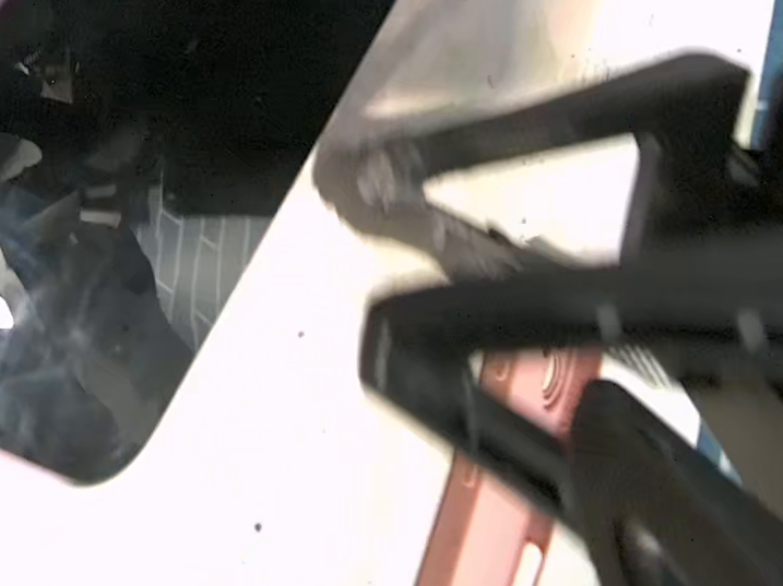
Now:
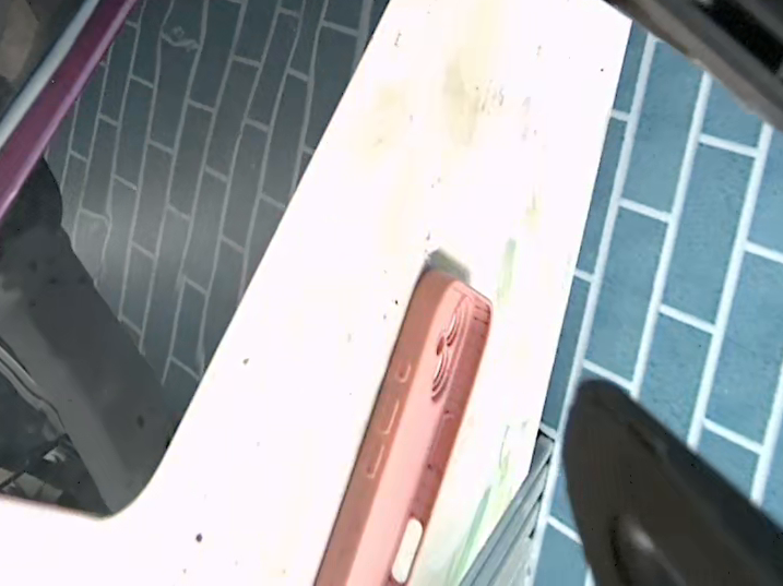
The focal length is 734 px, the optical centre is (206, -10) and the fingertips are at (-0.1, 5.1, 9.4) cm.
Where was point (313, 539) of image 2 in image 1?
[403, 551]
